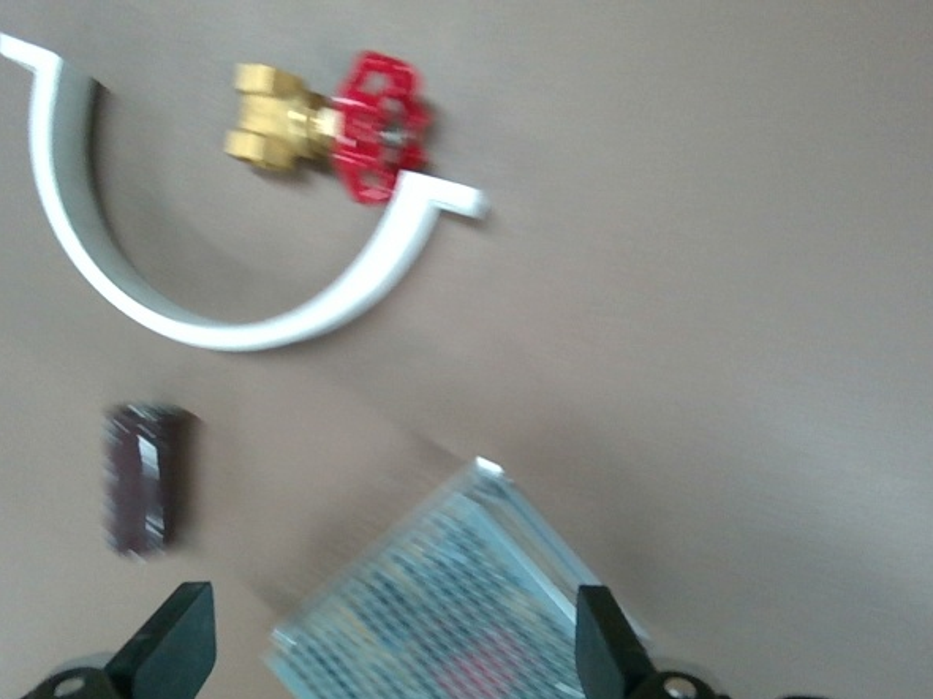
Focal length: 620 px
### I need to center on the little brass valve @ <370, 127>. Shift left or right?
left

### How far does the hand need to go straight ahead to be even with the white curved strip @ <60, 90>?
9.3 centimeters

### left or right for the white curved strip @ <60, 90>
left

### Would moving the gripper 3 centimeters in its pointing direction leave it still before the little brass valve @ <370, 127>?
yes

